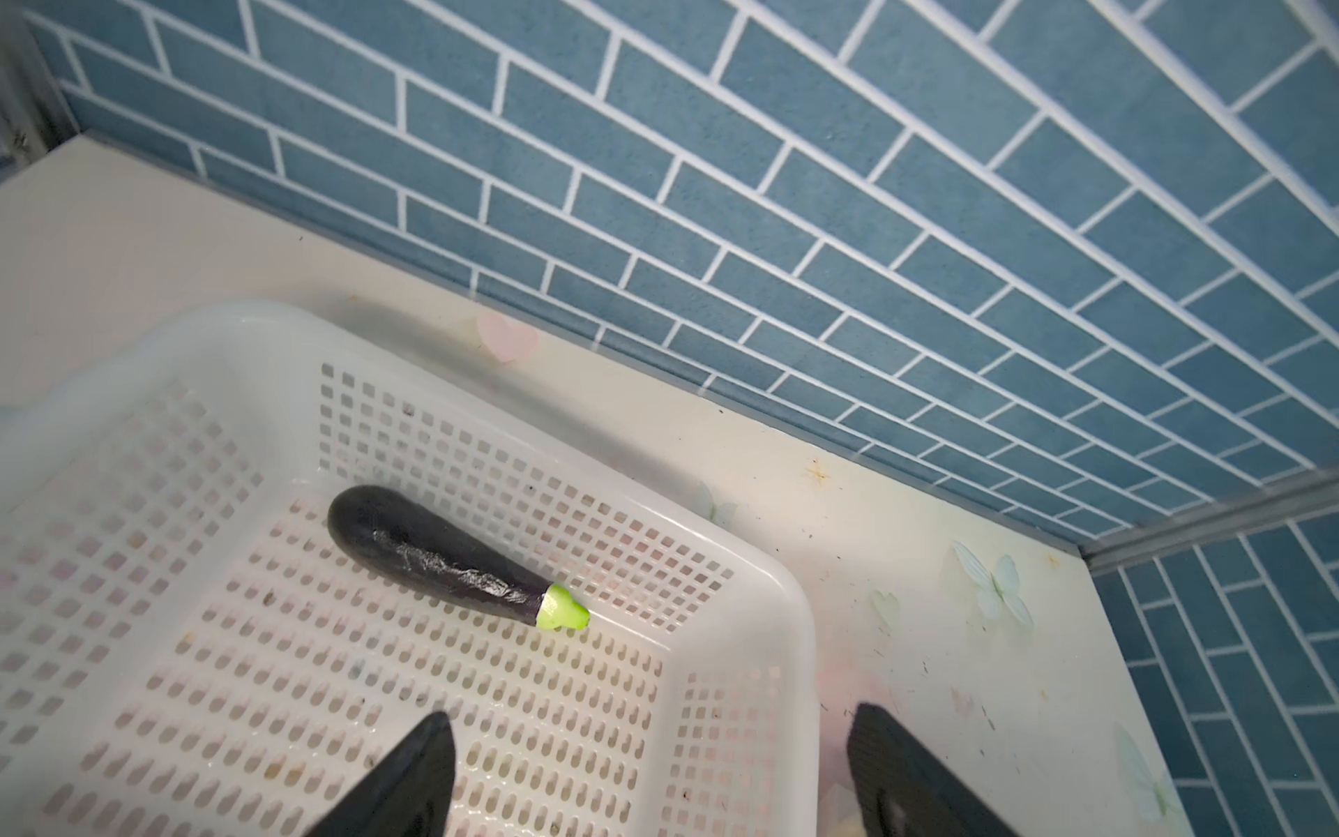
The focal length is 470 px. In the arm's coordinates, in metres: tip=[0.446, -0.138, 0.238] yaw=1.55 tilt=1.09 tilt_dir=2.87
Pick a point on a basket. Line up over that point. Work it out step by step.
Basket: pixel (724, 740)
Spot straight below the gripper: (475, 762)
Error right in the image ≈ 0.127 m
Error up in the image ≈ 0.008 m
Image right, in the arm's axes = (cos(yaw), sin(yaw)) = (cos(1.55), sin(1.55)) = (0.021, 1.000)
Image up, in the arm's axes = (-sin(yaw), cos(yaw)) = (-1.000, 0.021)
Move = error right × image right + error up × image up = 0.127 × (0.021, 1.000) + 0.008 × (-1.000, 0.021) = (-0.005, 0.127) m
Target = tip + move = (0.446, -0.138) + (-0.005, 0.127) = (0.441, -0.011) m
Length of the move = √((-0.005)² + 0.127²) = 0.127 m
Lined up before the move (within 0.02 m)? 0.127 ≥ 0.02, so no
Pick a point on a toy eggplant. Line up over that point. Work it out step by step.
Toy eggplant: pixel (434, 555)
Spot straight below the gripper: (475, 762)
Error right in the image ≈ -0.045 m
Error up in the image ≈ 0.092 m
Image right, in the arm's axes = (cos(yaw), sin(yaw)) = (cos(1.55), sin(1.55)) = (0.021, 1.000)
Image up, in the arm's axes = (-sin(yaw), cos(yaw)) = (-1.000, 0.021)
Move = error right × image right + error up × image up = -0.045 × (0.021, 1.000) + 0.092 × (-1.000, 0.021) = (-0.093, -0.043) m
Target = tip + move = (0.446, -0.138) + (-0.093, -0.043) = (0.353, -0.181) m
Length of the move = √((-0.093)² + (-0.043)²) = 0.102 m
Lined up before the move (within 0.02 m)? 0.102 ≥ 0.02, so no
